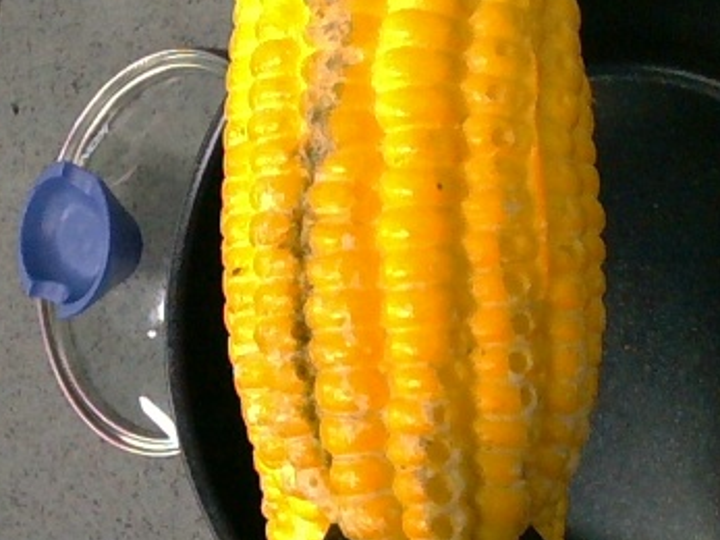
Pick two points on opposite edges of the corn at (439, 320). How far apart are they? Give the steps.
Real span ≈ 4.3 cm
Endpoints: (227, 320), (602, 320)
Apparent span = 602 − 227 = 375 px
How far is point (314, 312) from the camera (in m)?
0.086
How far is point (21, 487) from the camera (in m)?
0.415
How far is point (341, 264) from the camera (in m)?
0.085
